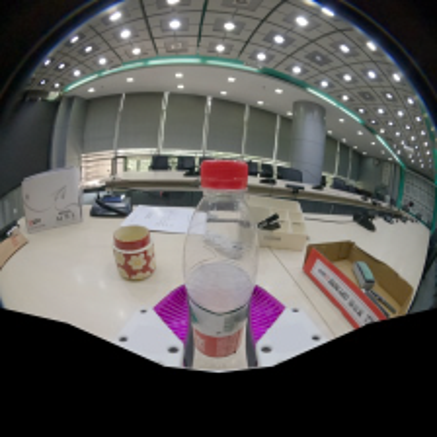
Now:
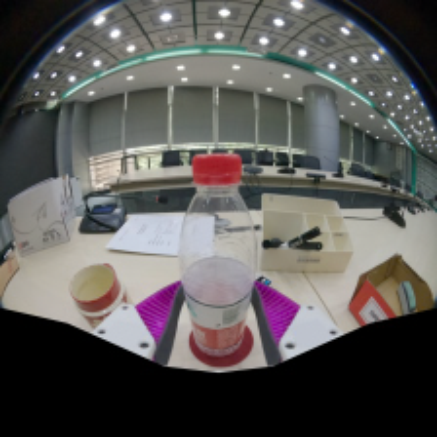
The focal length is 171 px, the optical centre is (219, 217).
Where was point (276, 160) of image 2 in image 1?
[260, 172]
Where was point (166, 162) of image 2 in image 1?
[155, 166]
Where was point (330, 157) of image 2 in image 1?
[313, 170]
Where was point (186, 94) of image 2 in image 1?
[180, 101]
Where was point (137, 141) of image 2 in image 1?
[129, 143]
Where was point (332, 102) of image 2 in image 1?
[320, 118]
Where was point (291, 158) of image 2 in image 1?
[275, 170]
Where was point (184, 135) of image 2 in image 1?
[174, 141]
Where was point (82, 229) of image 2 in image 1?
[93, 213]
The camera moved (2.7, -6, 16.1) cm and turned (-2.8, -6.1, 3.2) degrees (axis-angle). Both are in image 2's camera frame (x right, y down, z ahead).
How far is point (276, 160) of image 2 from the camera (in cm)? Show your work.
Match in image 1: (260, 172)
Lens distortion: small
Corrected for the turn = (260, 172) rotated by (2.8, 6.1, -3.2) degrees = (278, 158)
Disparity in x = 278 - 276 = 2 px, too small to triangulate
Estimated depth ≈ 514.7 cm
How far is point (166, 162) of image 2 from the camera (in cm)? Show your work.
Match in image 1: (155, 166)
Lens distortion: too large to triangulate
Estimated depth ≈ 405.4 cm
